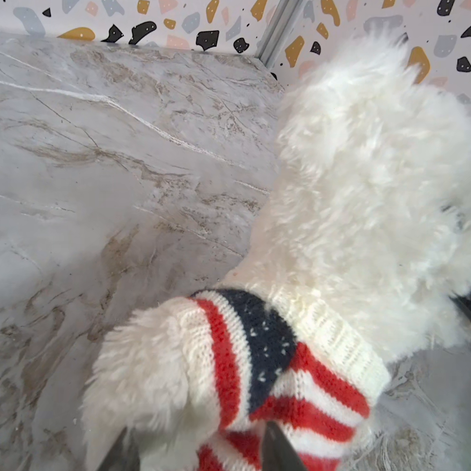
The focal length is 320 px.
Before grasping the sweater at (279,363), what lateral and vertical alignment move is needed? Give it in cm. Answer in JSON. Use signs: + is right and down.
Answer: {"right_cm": 3.0, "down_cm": -0.5}
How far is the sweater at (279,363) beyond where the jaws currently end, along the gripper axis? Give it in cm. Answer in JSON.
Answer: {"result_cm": 2.7}
